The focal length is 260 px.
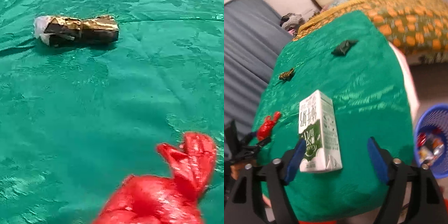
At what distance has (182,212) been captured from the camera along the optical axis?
0.307ft

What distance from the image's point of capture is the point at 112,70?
8.89 inches

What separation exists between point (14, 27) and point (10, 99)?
16.9 cm

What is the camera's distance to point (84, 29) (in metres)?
0.252

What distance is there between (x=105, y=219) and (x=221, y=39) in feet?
0.892

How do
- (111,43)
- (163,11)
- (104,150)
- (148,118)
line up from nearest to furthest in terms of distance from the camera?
1. (104,150)
2. (148,118)
3. (111,43)
4. (163,11)

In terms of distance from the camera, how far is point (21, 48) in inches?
10.67

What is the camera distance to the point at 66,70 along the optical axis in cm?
22.9

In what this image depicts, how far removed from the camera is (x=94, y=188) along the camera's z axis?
137mm

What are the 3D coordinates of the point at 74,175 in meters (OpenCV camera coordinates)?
(-0.022, 0.036, 0.144)

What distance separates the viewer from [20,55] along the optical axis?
260 millimetres

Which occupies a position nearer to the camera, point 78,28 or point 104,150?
point 104,150

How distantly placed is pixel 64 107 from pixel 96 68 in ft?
0.187

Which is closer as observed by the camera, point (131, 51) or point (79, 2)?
point (131, 51)

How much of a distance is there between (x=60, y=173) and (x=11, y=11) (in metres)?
0.345

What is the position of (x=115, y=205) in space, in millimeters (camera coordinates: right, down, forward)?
(1, 38, 101)

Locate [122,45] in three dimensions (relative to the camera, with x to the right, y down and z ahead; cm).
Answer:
(0.9, -6.8, 26.2)

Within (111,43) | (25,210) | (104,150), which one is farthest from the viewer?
(111,43)

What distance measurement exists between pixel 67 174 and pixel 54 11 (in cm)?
28.8

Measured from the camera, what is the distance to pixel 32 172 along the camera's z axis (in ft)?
0.484

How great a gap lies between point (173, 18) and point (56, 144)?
0.250m

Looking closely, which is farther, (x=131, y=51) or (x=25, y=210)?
(x=131, y=51)

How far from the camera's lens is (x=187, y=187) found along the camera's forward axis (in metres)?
0.119
